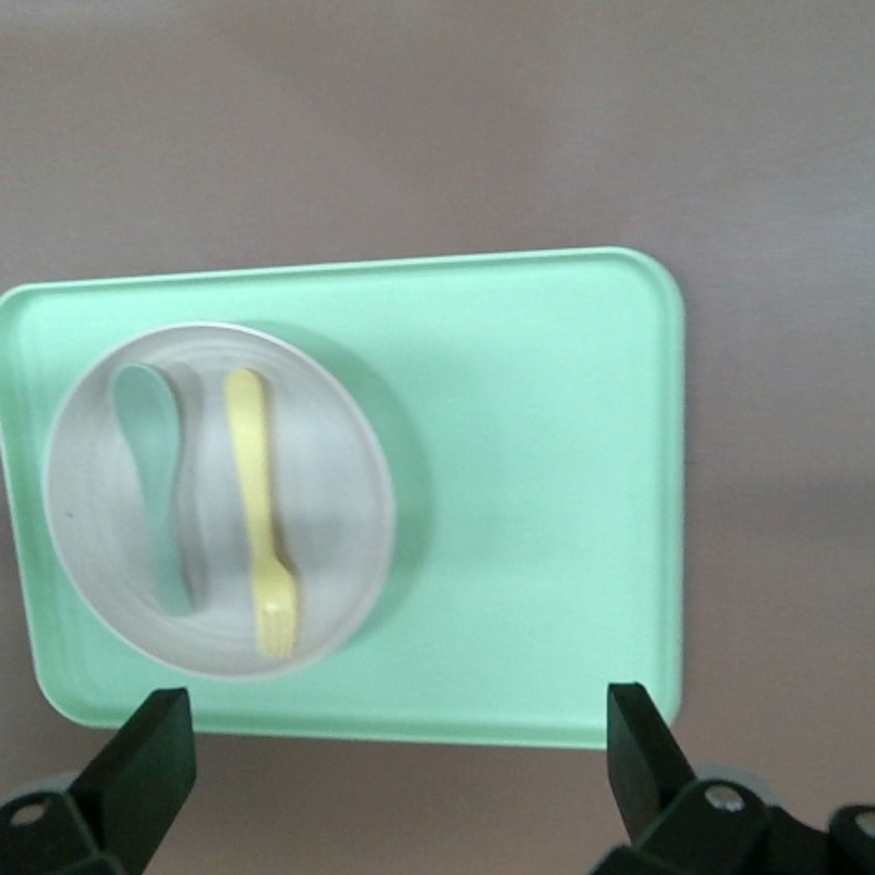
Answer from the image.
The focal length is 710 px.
Q1. To aim at the grey-green spoon, where should the TCP go, across and up or down?
(1) left by 15 centimetres; up by 5 centimetres
(2) right by 15 centimetres; down by 5 centimetres
(3) left by 15 centimetres; down by 5 centimetres
(4) right by 15 centimetres; up by 5 centimetres
A1. (1) left by 15 centimetres; up by 5 centimetres

Q2. In this wrist-cam shot, is the fork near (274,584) on the left or the right side of the fingers?
(1) right
(2) left
A2. (2) left

Q3. Say the move that gets the fingers lined up with the tray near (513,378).
(1) right by 5 centimetres; up by 7 centimetres
(2) left by 5 centimetres; up by 7 centimetres
(3) left by 5 centimetres; down by 7 centimetres
(4) right by 5 centimetres; down by 7 centimetres
A3. (1) right by 5 centimetres; up by 7 centimetres

